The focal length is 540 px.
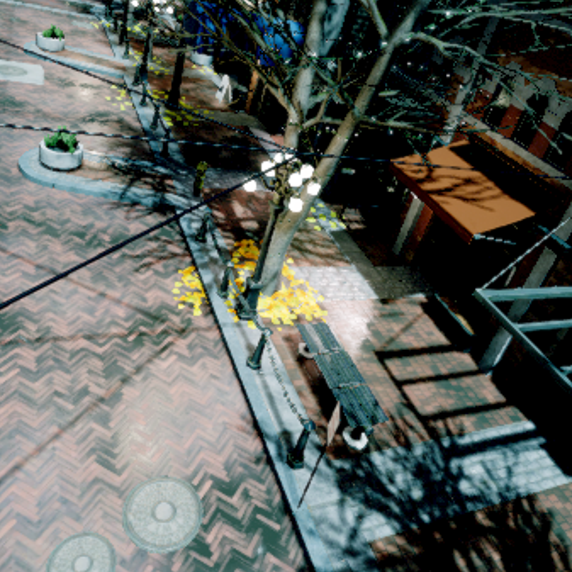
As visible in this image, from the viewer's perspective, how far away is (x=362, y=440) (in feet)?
30.8

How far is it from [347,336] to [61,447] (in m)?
5.71

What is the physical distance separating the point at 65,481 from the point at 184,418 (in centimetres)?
191

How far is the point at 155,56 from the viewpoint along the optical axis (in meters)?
23.8

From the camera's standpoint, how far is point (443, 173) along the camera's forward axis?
11.4 meters

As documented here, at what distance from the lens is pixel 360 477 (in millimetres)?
8836

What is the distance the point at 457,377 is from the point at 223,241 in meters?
6.06

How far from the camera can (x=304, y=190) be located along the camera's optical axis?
10.3m

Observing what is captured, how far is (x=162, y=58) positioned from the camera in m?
24.0

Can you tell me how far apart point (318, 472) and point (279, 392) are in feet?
5.14

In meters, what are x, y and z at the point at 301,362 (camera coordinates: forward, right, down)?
(10.54, 0.30, 1.37)

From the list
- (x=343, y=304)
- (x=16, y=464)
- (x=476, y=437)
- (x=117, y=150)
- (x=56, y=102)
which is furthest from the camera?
(x=56, y=102)

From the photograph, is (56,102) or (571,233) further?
(56,102)

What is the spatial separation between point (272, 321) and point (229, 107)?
12713mm

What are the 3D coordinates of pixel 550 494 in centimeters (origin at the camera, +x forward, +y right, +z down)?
(960, 447, 344)

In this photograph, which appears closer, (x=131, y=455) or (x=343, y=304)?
(x=131, y=455)

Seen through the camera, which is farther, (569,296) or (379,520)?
(569,296)

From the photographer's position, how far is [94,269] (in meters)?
11.3

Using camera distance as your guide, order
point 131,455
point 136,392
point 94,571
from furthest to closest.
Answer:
point 136,392 > point 131,455 > point 94,571

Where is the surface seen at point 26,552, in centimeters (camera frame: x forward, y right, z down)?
(697, -305, 307)

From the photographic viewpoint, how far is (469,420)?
1049 cm

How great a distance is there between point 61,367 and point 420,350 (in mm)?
6987

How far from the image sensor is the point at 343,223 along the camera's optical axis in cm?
1546
